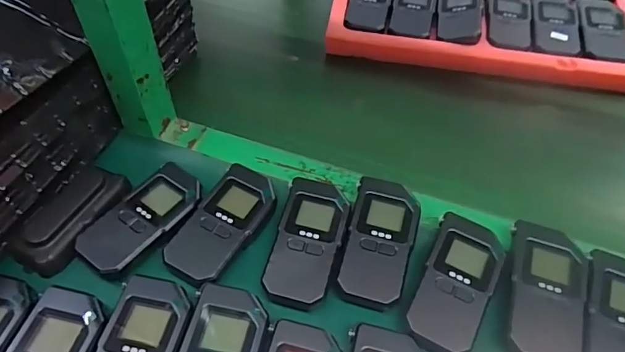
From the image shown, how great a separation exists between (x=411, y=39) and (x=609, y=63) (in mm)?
236

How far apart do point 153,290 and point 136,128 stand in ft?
0.610

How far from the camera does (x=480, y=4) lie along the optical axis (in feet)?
1.979

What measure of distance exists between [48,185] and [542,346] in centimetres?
43.2

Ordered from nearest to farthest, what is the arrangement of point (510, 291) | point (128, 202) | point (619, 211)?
point (510, 291)
point (128, 202)
point (619, 211)

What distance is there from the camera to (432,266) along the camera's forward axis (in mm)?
383

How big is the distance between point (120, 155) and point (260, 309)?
225 millimetres

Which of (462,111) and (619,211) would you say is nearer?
(619,211)

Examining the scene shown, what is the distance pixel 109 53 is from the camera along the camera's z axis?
1.347 feet

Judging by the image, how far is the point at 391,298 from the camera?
0.370m

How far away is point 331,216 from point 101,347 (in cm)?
20.4

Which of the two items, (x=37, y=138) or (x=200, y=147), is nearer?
(x=37, y=138)

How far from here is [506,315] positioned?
36.2 cm

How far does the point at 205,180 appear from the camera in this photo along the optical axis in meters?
0.445

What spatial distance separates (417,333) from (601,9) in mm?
510

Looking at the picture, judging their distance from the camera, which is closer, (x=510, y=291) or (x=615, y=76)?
(x=510, y=291)

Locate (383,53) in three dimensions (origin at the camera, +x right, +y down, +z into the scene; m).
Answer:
(0.088, -0.153, 0.584)

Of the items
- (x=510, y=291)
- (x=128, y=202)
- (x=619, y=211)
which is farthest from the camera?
(x=619, y=211)

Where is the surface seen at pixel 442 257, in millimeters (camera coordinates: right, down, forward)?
(108, 68, 388)

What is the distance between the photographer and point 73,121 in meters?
0.427

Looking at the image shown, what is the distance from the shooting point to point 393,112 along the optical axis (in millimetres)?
559

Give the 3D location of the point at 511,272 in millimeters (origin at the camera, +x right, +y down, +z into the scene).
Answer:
(163, 79, 382)

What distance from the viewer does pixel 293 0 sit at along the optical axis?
0.723m
